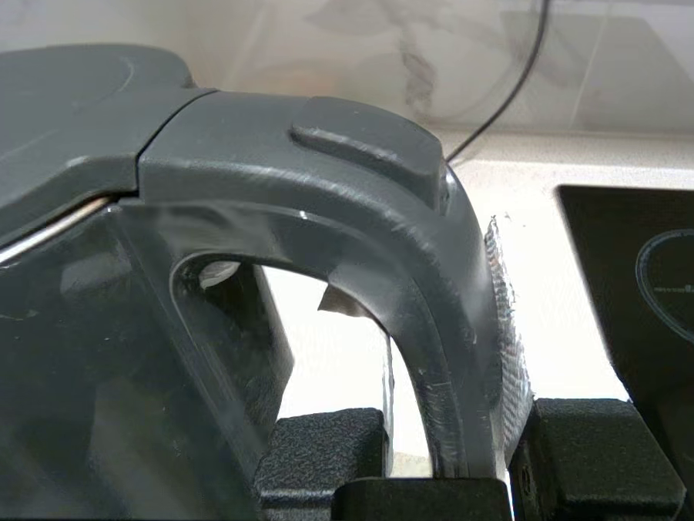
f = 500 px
- Tell which is farther away: the spot at pixel 521,186 or the spot at pixel 588,463.
= spot at pixel 521,186
- How far into the scene is the spot at pixel 642,102, counting from the camera in millimeters? A rough figure will do. Number only.
= 621
- Who's farther from the camera here, the spot at pixel 553,369 or the spot at pixel 603,51?
= spot at pixel 603,51
- Identify the one closer to the camera: the spot at pixel 416,247 or the spot at pixel 516,103.
= spot at pixel 416,247
- Q: distance between the spot at pixel 416,247 and the spot at pixel 603,51 in millimeters? A rough figure will do. Number only.
= 643
